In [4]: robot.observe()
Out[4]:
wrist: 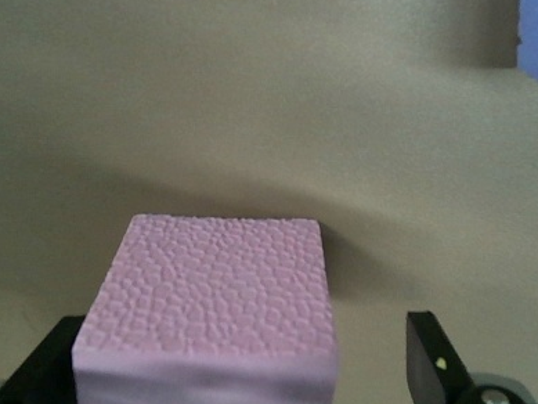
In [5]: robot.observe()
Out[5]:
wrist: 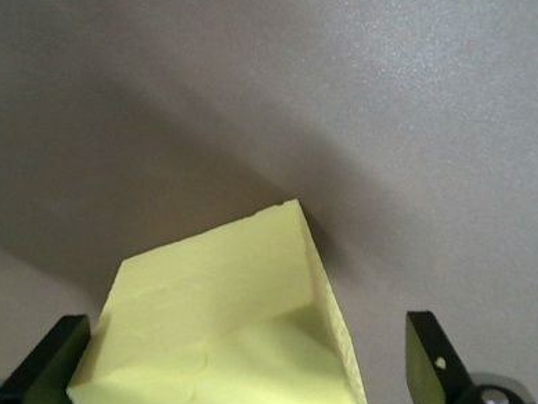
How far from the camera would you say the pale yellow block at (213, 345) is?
~5 inches
